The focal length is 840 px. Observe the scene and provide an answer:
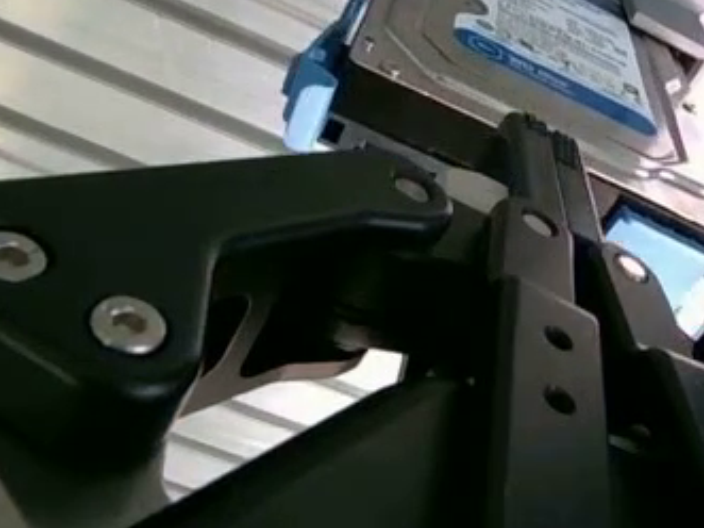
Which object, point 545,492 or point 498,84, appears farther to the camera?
point 498,84

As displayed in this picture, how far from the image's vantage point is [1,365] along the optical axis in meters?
0.073

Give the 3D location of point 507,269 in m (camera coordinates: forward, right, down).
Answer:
(0.102, 0.019, 0.001)

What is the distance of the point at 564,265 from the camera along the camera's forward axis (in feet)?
0.360

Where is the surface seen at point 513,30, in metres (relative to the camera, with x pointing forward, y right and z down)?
(0.220, 0.043, -0.063)

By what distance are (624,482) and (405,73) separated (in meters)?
0.112

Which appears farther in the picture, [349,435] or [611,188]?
[611,188]

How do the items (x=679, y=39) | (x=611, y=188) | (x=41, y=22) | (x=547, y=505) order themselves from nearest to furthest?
(x=547, y=505) < (x=611, y=188) < (x=679, y=39) < (x=41, y=22)

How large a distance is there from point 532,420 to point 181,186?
0.046 metres

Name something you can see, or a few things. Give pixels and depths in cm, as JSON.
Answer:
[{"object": "blue-and-white label", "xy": [556, 33], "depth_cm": 23.2}]

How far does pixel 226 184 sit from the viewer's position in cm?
9.9

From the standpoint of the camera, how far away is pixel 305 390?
0.446 meters

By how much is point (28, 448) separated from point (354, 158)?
0.180 ft

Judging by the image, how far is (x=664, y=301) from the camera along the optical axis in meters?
0.116

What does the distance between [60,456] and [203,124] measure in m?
0.302

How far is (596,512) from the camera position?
0.070 m

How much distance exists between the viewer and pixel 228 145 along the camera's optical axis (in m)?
0.371

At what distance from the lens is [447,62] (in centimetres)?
18.8
